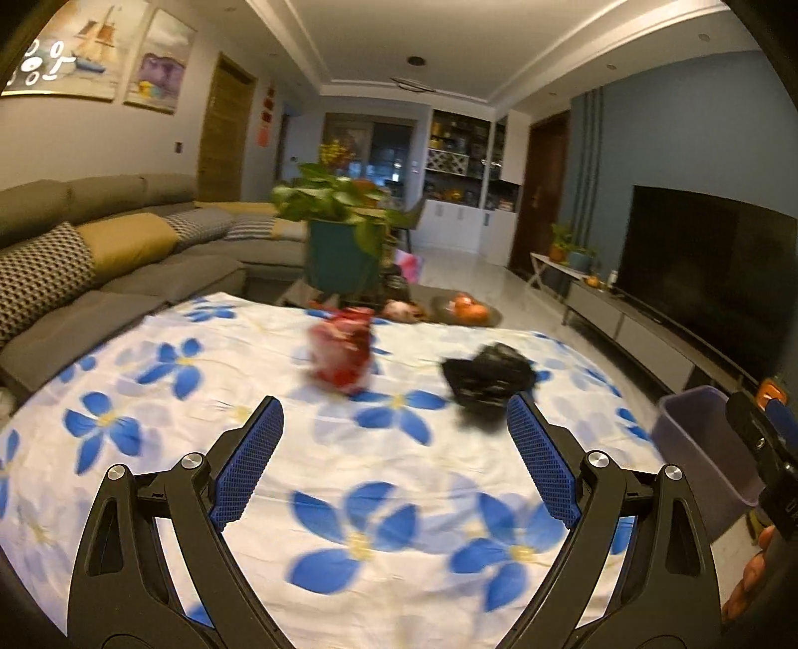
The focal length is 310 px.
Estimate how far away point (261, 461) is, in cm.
8.4
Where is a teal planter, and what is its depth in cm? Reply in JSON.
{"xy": [336, 264], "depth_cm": 59.8}
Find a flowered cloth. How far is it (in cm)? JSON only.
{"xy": [394, 521], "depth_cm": 17.9}
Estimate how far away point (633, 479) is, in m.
0.06
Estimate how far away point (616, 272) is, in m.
1.91
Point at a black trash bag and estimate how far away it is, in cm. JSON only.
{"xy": [483, 384], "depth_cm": 27.7}
